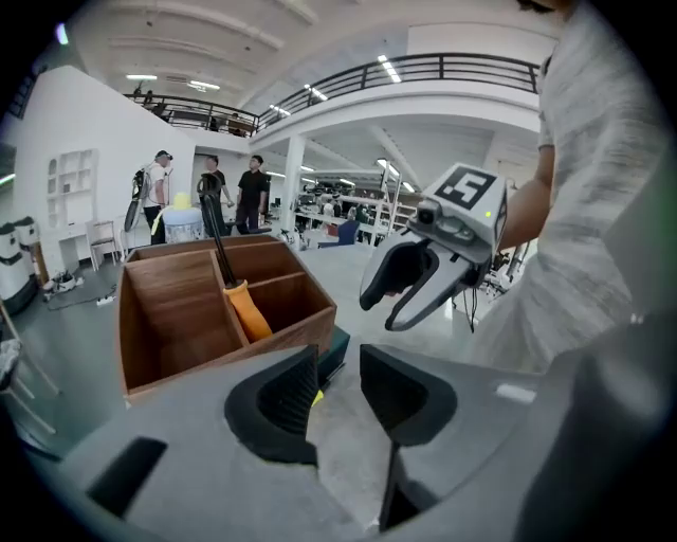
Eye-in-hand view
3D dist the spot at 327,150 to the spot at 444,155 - 3.00 metres
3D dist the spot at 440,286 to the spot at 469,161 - 4.48 metres
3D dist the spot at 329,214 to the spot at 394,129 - 2.18 metres
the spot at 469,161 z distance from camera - 2.62 metres
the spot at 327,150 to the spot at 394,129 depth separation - 1.37 metres
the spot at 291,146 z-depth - 2.77 metres
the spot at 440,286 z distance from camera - 0.13 metres
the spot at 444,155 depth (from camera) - 2.82 metres
